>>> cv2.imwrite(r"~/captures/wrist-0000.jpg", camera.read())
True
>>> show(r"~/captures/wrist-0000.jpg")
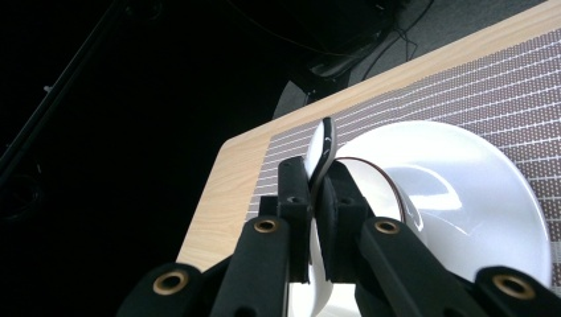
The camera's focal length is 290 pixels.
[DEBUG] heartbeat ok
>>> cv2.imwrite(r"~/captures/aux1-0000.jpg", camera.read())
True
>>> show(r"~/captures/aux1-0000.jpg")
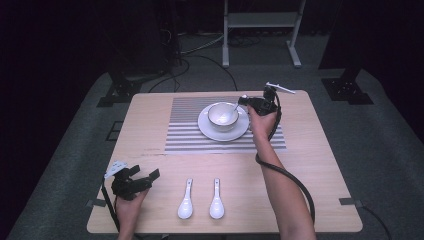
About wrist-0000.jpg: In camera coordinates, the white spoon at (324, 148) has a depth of 0.092 meters.
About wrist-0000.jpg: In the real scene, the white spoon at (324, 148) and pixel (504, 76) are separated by 0.206 meters, point to point.
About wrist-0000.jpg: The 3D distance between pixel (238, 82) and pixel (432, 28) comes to 0.928 meters.
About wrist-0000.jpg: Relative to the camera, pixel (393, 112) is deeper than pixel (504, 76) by 0.067 meters.
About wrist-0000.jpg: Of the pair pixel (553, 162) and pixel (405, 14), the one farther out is pixel (405, 14).
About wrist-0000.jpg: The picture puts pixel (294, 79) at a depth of 1.630 meters.
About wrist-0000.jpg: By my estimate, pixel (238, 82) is 1.379 meters from the camera.
